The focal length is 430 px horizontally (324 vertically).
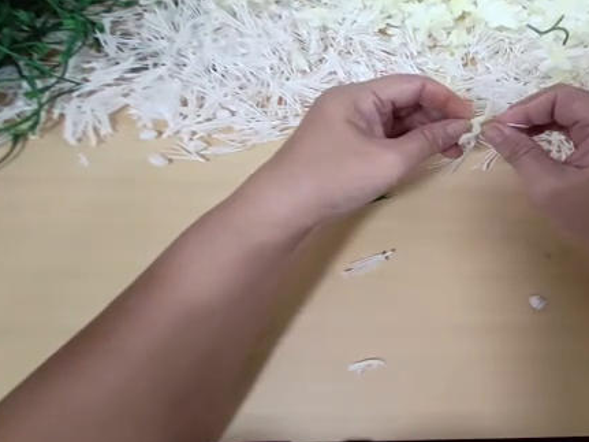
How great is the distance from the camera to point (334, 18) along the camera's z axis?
0.957 ft

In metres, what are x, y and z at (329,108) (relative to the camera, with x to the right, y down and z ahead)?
(0.013, -0.062, 0.184)

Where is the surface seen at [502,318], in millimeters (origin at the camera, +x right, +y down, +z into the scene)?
(111, 75, 228)

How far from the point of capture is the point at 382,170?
0.17m

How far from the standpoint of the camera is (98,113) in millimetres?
333

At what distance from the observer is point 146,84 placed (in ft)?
1.07

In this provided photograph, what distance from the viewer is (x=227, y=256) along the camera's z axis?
19.6 centimetres

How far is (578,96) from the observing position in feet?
0.50

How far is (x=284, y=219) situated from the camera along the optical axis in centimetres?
18.9

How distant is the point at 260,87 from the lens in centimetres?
30.4

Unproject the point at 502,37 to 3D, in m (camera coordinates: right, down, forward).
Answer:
(0.133, -0.167, 0.257)

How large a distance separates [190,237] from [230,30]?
0.675ft

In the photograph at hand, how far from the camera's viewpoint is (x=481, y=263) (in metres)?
0.24
